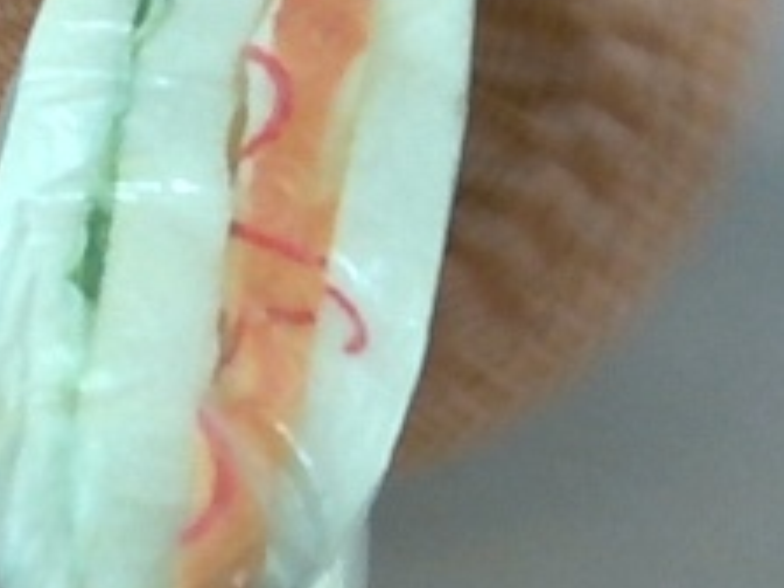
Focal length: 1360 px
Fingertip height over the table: 23.8 cm.
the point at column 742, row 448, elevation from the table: 0.0 cm.
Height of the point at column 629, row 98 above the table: 3.9 cm.
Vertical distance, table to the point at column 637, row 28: 3.4 cm.
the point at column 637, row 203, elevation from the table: 5.5 cm.
